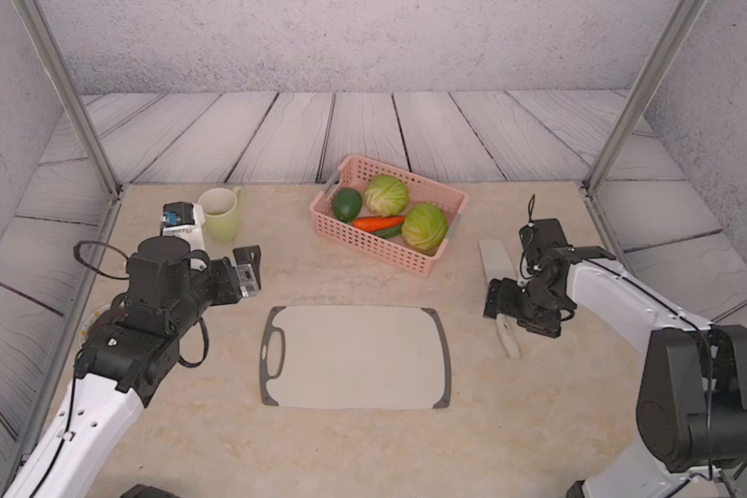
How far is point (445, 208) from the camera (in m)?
1.155
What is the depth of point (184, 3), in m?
0.938
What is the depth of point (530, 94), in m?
1.083
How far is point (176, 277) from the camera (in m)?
0.556
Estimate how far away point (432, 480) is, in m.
0.810
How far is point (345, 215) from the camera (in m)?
1.130
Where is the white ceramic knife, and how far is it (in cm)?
(497, 265), 108.2 cm
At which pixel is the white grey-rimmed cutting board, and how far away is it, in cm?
(367, 357), 95.2 cm
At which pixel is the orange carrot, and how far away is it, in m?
(367, 225), 1.128 m
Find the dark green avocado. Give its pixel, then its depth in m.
(346, 205), 1.149 m
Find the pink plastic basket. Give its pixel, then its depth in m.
(352, 172), 1.216 m
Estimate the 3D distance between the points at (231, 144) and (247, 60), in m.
0.229
